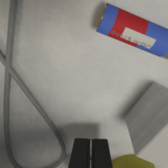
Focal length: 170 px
> How much distance separates the camera from the battery at pixel (145, 35)?
[A] 79 mm
[B] 163 mm
[C] 233 mm
[D] 113 mm
A
> Quick one: depth of the surface at (9, 90)?
[A] 110 mm
[B] 67 mm
A
> In this picture, how far from the camera is the surface at (52, 10)?
[A] 53 mm
[B] 89 mm
[C] 31 mm
B
> how far the surface at (52, 10) from the battery at pixel (145, 35)
[A] 182 mm
[B] 26 mm
[C] 95 mm
[D] 50 mm
D
